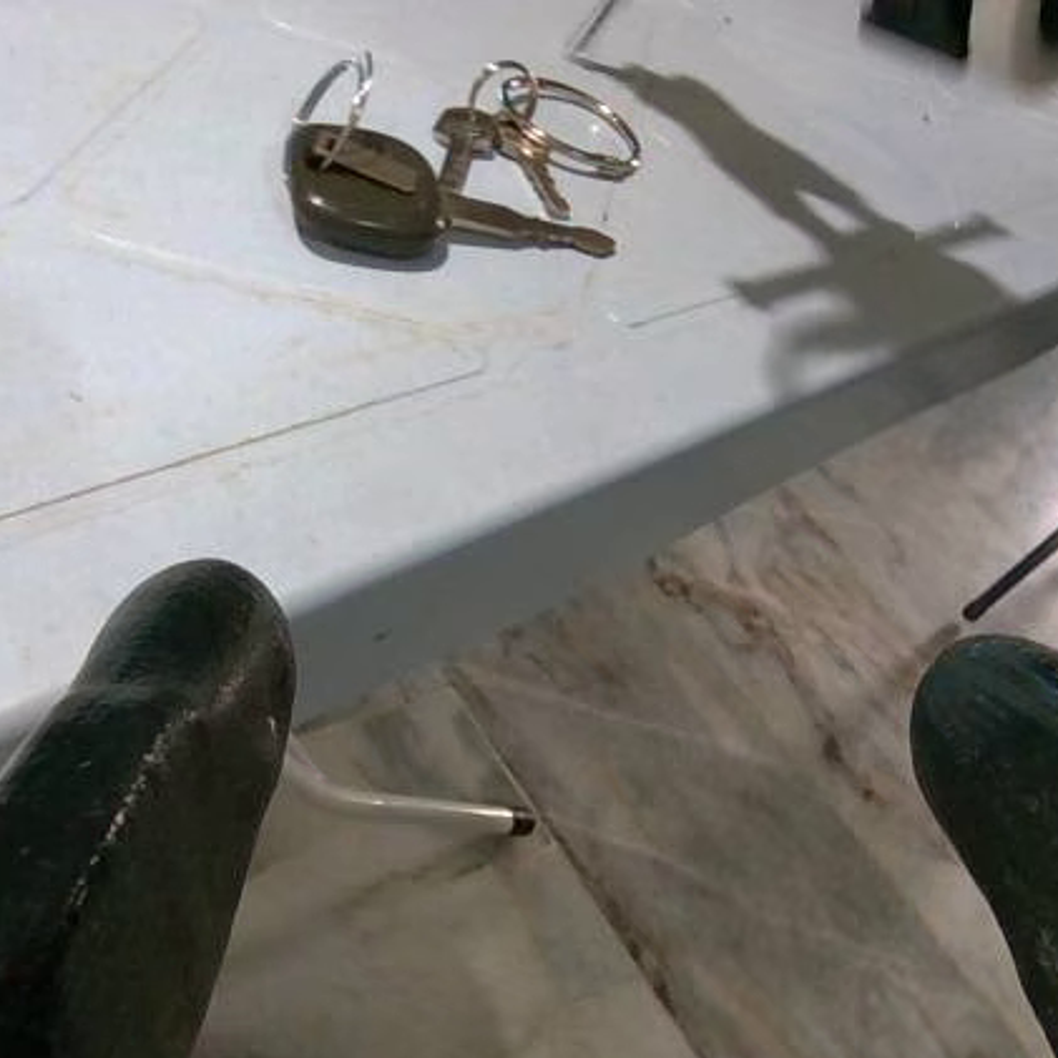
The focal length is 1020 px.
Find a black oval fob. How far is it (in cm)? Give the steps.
Pixel: (350, 212)
Opposite edges: (289, 183), (441, 201)
Span in the image = √((441 - 289)² + (201 - 183)²) = 153 px
Physical span ≈ 3.4 cm
Distance = focal length · physical span / span in the image = 1020 · 3.4 / 153 = 22.7 cm
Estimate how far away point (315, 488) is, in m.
0.174
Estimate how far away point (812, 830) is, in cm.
106.0
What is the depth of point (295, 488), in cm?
17.3
